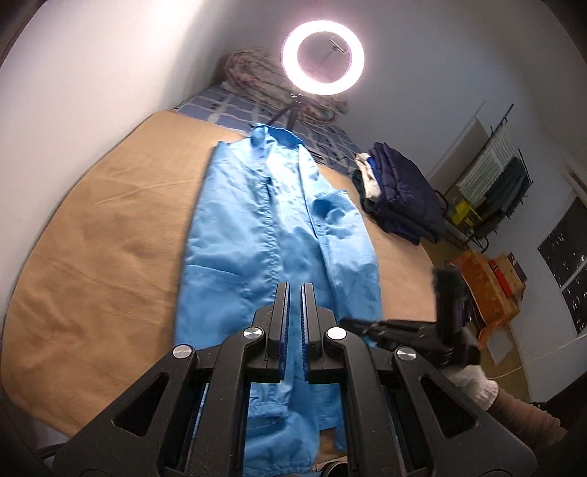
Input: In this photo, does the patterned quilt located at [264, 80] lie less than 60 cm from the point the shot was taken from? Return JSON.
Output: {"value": false}
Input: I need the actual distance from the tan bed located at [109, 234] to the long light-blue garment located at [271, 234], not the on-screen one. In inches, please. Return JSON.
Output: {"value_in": 10.2}
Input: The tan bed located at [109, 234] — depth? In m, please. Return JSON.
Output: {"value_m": 0.238}
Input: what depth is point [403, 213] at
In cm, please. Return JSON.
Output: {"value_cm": 59.3}
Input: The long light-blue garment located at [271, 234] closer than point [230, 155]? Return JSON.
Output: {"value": true}
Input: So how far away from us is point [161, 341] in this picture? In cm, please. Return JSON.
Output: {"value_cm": 19.8}
